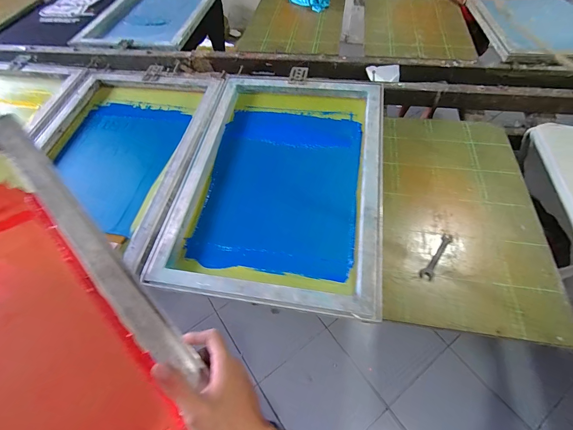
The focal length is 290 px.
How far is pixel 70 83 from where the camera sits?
37.16 inches

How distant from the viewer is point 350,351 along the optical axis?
1342mm

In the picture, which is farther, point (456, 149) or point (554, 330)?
point (456, 149)

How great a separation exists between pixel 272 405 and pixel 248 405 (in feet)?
3.901

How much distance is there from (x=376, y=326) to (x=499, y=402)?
1.766 feet

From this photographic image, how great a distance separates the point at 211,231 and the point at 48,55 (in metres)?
1.152

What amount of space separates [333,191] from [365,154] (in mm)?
133

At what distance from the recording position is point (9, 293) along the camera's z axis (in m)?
0.390

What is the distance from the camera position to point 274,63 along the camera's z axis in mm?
1006

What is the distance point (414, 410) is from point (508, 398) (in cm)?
39.6

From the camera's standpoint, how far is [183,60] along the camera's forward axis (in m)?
1.055

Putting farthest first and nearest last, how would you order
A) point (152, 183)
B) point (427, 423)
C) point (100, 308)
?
point (427, 423) > point (152, 183) > point (100, 308)

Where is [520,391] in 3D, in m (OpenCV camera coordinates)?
(0.980, 0.737, 1.202)

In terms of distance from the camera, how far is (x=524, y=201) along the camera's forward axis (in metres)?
0.664

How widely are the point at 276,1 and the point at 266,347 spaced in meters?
1.632

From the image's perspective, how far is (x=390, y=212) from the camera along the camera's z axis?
0.667 metres

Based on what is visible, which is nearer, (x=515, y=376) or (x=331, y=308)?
(x=331, y=308)

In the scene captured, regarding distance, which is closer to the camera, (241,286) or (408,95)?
(241,286)

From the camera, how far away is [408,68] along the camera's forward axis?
934 millimetres

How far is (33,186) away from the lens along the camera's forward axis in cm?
45.1

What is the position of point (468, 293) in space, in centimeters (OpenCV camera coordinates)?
(35.8, 15.5, 56.7)

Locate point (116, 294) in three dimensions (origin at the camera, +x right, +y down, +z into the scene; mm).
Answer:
(-231, 108, 391)

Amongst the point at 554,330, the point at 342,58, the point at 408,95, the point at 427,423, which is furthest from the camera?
the point at 427,423
